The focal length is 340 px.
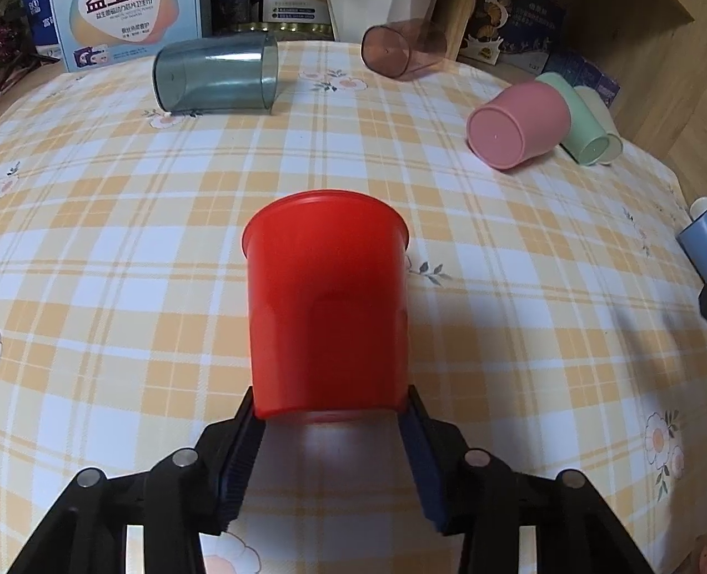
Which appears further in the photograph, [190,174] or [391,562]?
[190,174]

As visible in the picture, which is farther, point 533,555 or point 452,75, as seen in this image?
point 452,75

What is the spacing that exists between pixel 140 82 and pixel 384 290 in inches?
15.05

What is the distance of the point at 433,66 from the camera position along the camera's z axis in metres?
0.371

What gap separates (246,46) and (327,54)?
0.195 meters

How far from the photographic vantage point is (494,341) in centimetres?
16.3

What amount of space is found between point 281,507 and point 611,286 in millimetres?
262

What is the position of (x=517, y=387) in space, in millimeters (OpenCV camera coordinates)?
(83, 49, 151)

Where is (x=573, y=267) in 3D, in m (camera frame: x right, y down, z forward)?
(0.158, -0.016, 0.208)

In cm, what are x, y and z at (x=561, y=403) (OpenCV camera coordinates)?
(11.1, 5.9, 15.0)

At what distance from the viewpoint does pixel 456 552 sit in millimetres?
105

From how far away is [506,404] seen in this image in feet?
0.476

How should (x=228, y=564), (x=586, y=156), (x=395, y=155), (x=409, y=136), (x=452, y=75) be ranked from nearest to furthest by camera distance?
(x=228, y=564), (x=395, y=155), (x=409, y=136), (x=586, y=156), (x=452, y=75)

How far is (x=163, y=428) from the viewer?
0.375 ft

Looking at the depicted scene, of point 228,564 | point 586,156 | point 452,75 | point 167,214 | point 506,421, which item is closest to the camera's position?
point 228,564

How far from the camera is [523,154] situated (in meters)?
0.227

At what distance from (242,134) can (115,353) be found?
17.7 cm

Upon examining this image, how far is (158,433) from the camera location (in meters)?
0.113

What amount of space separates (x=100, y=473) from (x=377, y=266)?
92 millimetres

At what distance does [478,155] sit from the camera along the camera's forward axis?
0.841 feet

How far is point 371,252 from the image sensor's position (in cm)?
9.5

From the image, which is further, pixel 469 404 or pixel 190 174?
pixel 190 174

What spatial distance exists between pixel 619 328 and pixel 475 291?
0.126 meters
